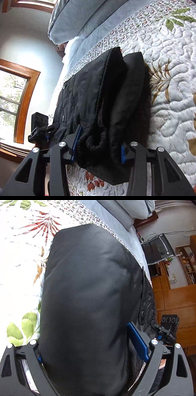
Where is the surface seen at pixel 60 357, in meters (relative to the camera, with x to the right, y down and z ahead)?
(-0.030, 0.050, 0.062)

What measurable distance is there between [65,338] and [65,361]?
2.1 centimetres

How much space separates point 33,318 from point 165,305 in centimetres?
185.2

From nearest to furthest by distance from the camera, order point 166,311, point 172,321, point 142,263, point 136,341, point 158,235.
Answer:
point 136,341 → point 172,321 → point 142,263 → point 158,235 → point 166,311

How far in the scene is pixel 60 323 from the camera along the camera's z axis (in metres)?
0.07

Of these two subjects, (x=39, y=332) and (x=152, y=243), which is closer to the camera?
(x=39, y=332)

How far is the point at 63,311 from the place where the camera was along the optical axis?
0.07 metres

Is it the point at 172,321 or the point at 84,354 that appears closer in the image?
the point at 84,354

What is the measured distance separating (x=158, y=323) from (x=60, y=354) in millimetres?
1810

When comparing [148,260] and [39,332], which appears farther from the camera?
[148,260]

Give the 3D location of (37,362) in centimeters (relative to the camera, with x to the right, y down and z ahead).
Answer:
(-4.3, 4.6, 4.3)

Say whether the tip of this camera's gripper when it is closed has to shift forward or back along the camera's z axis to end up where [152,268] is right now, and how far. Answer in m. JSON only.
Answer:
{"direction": "forward", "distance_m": 1.042}

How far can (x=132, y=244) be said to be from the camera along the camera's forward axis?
57.9cm

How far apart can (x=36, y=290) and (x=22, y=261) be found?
0.165ft

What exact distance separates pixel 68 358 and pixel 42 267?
12.7 centimetres

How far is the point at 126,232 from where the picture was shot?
57.0 centimetres

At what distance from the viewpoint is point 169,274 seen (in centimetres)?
186.8

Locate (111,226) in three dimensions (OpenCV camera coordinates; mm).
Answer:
(77, -383, 385)

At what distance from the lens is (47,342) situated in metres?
0.07

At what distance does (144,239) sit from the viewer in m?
1.50

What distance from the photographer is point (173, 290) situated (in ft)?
4.31

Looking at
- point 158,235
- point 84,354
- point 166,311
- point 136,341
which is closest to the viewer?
point 84,354

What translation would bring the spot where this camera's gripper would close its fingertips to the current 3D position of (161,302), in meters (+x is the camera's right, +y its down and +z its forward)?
(1.201, 0.036, 1.314)

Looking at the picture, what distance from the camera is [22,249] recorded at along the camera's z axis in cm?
8.9

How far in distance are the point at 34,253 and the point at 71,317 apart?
121 mm

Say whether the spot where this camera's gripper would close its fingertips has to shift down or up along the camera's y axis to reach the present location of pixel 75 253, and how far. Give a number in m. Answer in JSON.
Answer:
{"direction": "up", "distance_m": 0.087}

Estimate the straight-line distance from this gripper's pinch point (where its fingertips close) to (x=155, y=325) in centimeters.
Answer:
19.8
